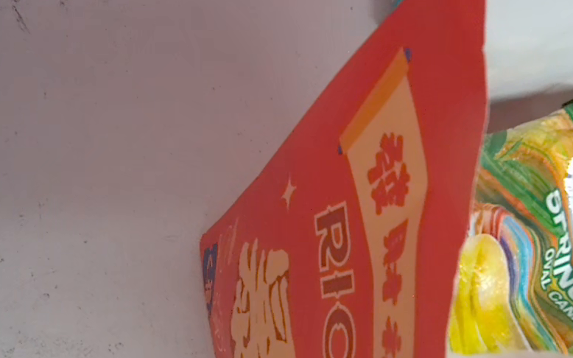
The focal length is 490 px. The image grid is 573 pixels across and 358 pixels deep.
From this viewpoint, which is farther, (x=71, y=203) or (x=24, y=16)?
(x=24, y=16)

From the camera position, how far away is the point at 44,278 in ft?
1.01

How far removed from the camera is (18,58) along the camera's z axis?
347 mm

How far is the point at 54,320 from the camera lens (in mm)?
303

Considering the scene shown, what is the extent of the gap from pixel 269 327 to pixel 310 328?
4.0 cm

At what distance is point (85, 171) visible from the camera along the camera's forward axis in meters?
0.33

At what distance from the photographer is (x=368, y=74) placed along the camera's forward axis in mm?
115

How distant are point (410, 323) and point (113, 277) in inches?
10.49

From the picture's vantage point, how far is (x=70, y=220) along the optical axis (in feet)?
1.06

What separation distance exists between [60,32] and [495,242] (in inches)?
11.87

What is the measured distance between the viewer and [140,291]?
12.50 inches

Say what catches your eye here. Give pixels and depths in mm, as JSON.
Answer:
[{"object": "green candy pouch", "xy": [547, 300], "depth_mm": 154}]

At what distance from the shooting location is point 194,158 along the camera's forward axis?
0.35 metres

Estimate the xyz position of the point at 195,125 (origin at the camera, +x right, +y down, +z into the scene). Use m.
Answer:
(-0.055, -0.030, 0.360)

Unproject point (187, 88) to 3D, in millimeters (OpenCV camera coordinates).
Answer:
(-61, -53, 367)

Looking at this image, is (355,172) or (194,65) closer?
(355,172)

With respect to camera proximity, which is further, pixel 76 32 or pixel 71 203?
pixel 76 32

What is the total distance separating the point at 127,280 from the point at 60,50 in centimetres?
13.7
